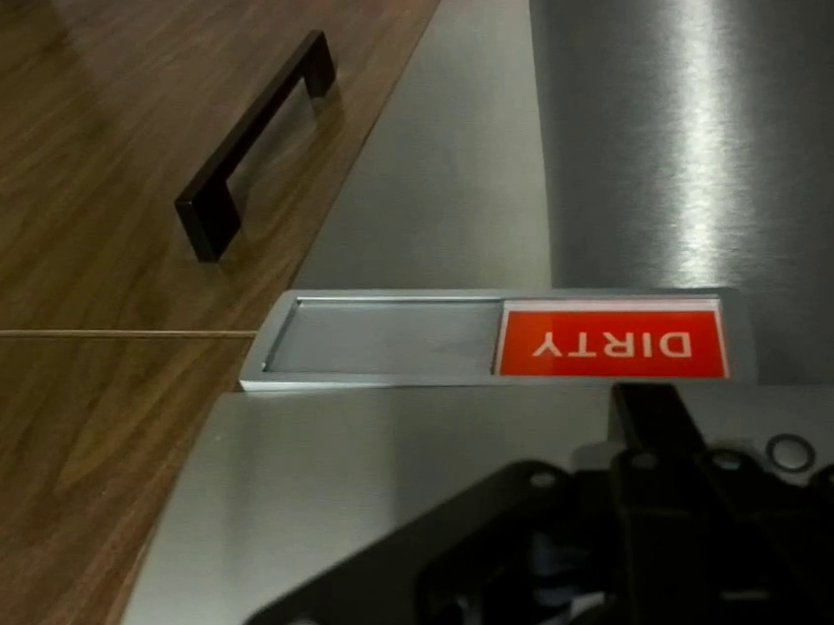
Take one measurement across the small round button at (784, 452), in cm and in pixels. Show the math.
Real size ≈ 1.3 cm
Opposite edges: (765, 448), (814, 458)
Size in pixels = √((814 − 765)² + (458 − 448)²) = 50 px
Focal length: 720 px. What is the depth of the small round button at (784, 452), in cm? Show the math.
Depth = focal length × real size ÷ size in pixels = 720 × 1.3 ÷ 50 = 18.7 cm
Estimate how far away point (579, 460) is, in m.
0.210
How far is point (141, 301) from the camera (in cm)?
33.9
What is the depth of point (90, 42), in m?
0.625
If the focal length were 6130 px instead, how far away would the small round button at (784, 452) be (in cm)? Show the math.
Depth = focal length × real size ÷ size in pixels = 6130 × 1.3 ÷ 50 = 159.4 cm
